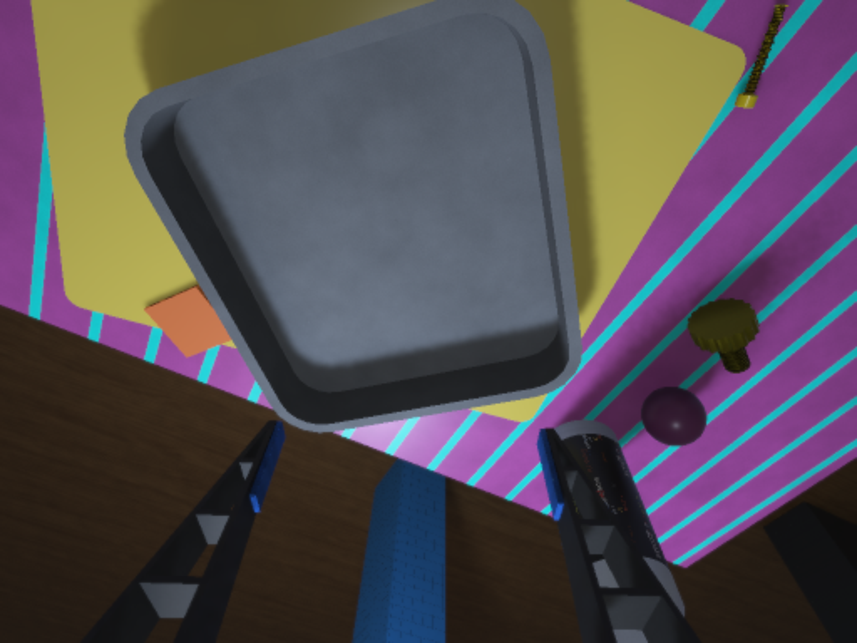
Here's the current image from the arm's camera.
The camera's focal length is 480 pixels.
> how far till the fingertips are even with the ball
Options: 14.0 cm | 8.4 cm
14.0 cm
> Is the bolt located at column 764, row 52 located on the left relative to the gripper in this image?
Options: Yes | No
No
> What's the distance from the claw tips to the tile?
Options: 25.6 cm | 13.2 cm
25.6 cm
> Tell me whether the bolt located at column 725, row 330 is left or right of the end effector.
Options: left | right
right
> Between point column 62, row 310 and the tray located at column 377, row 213, which lies closer to the gripper fingers?
Options: the tray | point column 62, row 310
the tray
> Fingertips to point column 271, row 20: how far?
Options: 35.2 cm | 55.9 cm | 22.1 cm
22.1 cm
